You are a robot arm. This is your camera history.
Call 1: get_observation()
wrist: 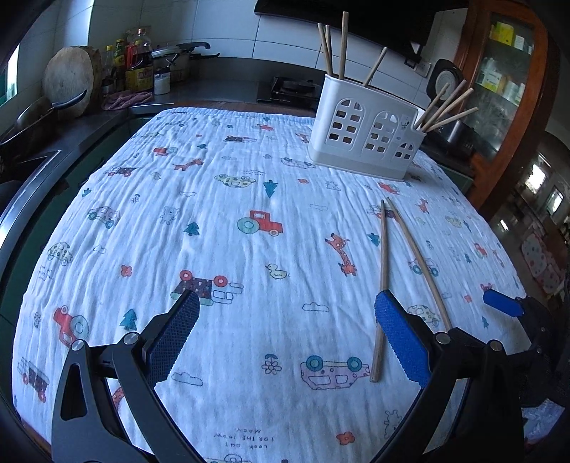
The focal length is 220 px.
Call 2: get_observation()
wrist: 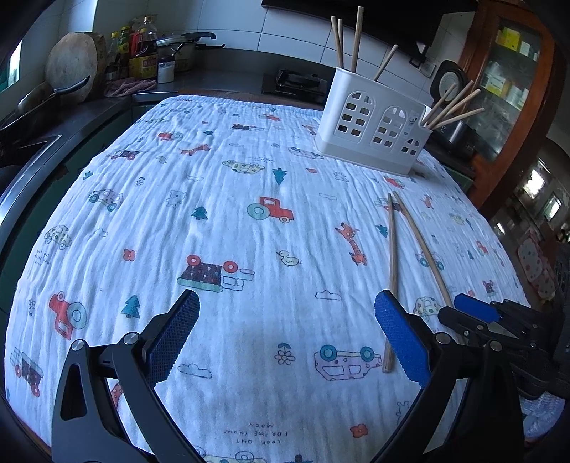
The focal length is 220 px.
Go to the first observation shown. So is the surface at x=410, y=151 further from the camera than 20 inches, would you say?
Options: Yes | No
No
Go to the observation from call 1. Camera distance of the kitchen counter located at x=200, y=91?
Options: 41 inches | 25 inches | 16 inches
25 inches
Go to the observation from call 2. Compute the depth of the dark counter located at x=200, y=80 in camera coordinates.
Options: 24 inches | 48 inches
24 inches
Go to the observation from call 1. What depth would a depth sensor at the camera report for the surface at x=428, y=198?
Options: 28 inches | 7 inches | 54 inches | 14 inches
14 inches
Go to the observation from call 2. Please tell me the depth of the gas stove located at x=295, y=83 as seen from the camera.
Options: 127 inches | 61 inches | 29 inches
29 inches
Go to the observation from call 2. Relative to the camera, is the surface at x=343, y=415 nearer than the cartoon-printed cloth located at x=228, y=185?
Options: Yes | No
Yes
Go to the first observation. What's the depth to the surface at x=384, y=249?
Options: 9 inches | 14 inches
9 inches
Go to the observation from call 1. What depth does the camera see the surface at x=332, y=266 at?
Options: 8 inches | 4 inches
8 inches
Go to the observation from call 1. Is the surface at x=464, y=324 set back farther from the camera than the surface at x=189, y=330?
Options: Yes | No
Yes
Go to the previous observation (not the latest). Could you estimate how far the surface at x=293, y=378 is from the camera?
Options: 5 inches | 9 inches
5 inches
